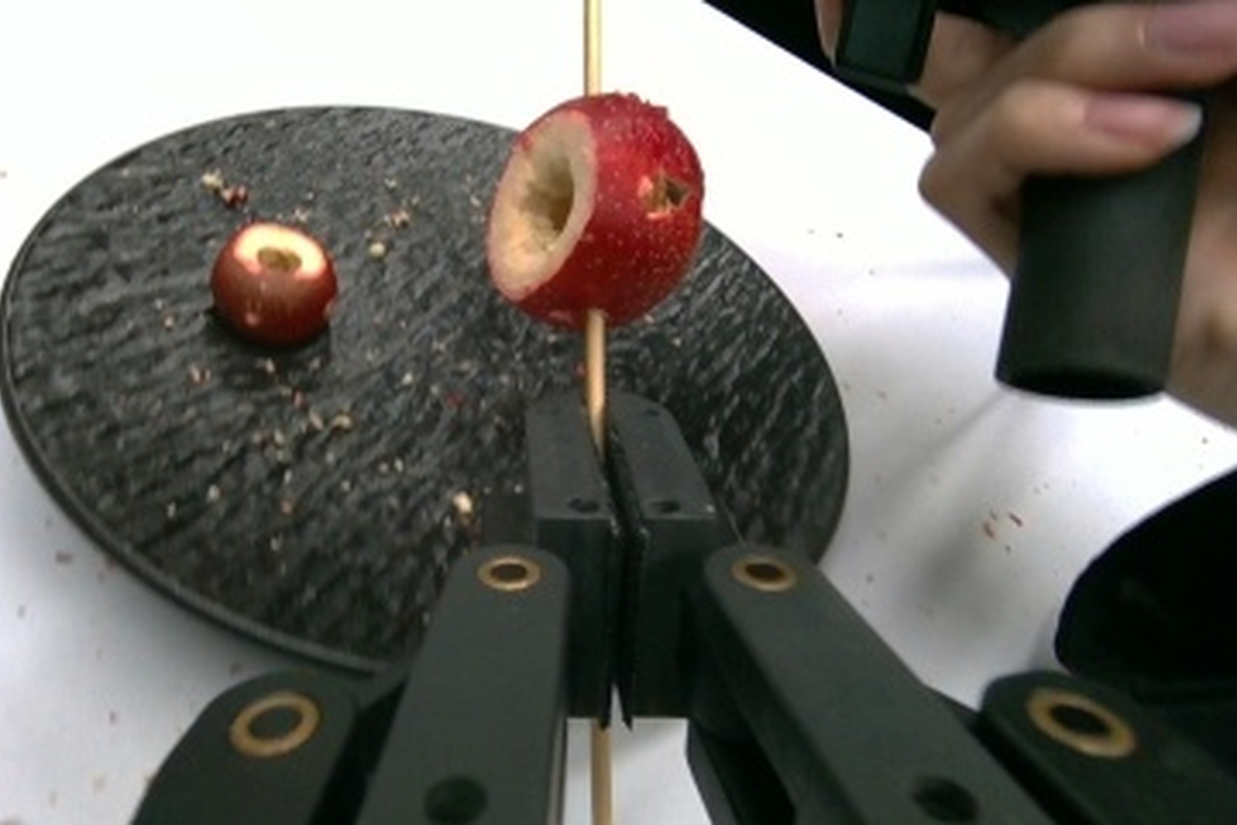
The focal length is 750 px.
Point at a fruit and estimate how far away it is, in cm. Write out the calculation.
Pixel: (592, 232)
Edges: (596, 97), (596, 307)
Apparent size = 307 - 97 = 210 px
True size ≈ 2.4 cm
Depth = focal length · true size / apparent size = 750 · 2.4 / 210 = 8.6 cm
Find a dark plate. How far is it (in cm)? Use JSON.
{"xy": [259, 472], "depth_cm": 15.4}
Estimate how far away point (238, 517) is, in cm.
14.2
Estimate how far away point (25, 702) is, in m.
0.126
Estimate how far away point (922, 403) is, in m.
0.253
